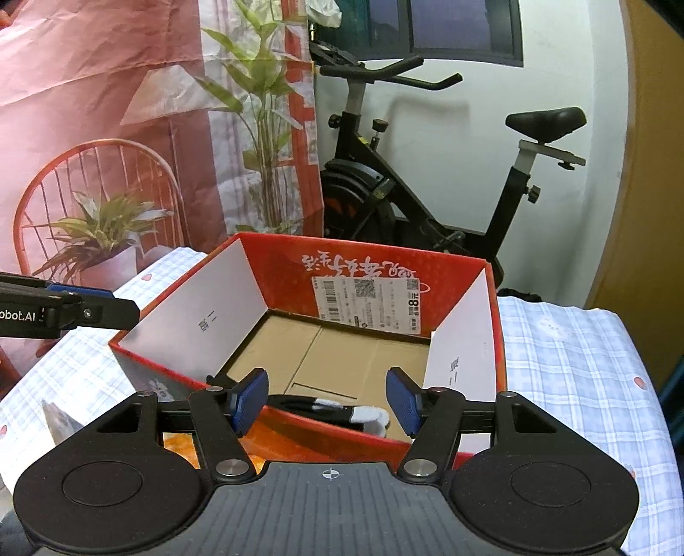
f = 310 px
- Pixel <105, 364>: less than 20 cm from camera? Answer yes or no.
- no
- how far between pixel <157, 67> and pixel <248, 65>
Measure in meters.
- It's about 0.266 m.
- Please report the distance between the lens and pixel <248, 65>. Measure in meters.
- Estimated at 0.660 m.
